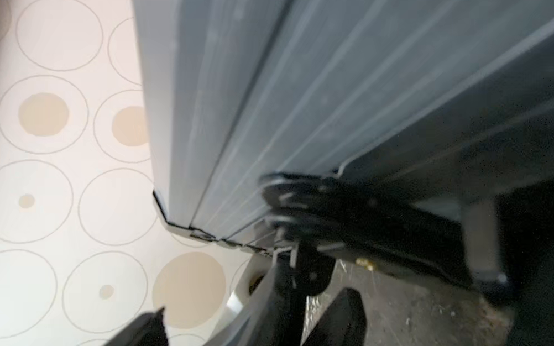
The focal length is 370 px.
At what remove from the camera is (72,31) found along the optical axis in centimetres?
59.1

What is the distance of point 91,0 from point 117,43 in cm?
6.9

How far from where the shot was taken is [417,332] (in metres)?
0.201

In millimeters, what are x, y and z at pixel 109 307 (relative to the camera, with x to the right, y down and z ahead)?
(-231, 174, 613)

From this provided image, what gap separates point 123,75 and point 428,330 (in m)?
0.562

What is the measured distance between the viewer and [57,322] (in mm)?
600

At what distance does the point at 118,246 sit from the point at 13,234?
12.6cm

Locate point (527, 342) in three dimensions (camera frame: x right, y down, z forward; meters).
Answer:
(0.033, 0.021, 0.047)

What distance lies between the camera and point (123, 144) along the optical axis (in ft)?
2.001

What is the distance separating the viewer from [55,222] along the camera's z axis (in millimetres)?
596

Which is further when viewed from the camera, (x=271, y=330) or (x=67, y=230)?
(x=67, y=230)

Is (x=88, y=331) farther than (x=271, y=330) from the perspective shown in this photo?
Yes

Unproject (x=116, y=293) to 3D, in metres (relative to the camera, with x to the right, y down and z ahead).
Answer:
(-0.223, 0.156, 0.615)

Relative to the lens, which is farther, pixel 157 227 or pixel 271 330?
pixel 157 227

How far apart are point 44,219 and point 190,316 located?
9.57 inches

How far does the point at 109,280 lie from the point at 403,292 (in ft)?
1.663

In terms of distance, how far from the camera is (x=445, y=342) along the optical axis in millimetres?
179

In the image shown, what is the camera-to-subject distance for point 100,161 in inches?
23.82

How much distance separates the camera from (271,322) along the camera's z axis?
110 mm

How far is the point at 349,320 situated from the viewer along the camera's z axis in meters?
0.111

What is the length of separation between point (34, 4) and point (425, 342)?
65.1cm
